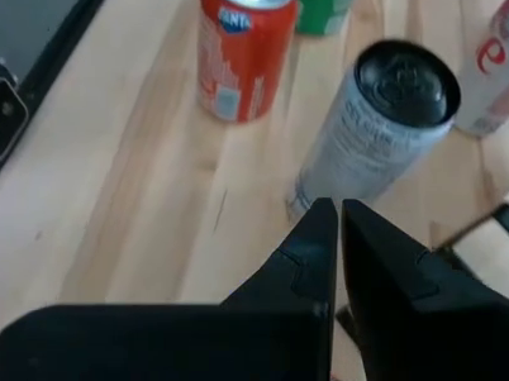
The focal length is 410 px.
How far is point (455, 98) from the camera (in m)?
0.198
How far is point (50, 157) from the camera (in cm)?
29.3
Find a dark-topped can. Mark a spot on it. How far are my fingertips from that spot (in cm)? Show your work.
Where the fingertips would meet: at (348, 219), depth ≈ 10.9 cm
Dark-topped can: at (395, 103), depth ≈ 18.7 cm
Ahead = object depth - fingertip depth = 18.7 - 10.9 = 7.8 cm
Right of the fingertips ≈ 2.9 cm
Down from the fingertips ≈ -3.9 cm
Distance = sqrt(ahead^2 + right^2 + down^2) = sqrt(7.8^2 + 2.9^2 + (-3.9)^2) = 9.2 cm
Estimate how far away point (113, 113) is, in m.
0.322
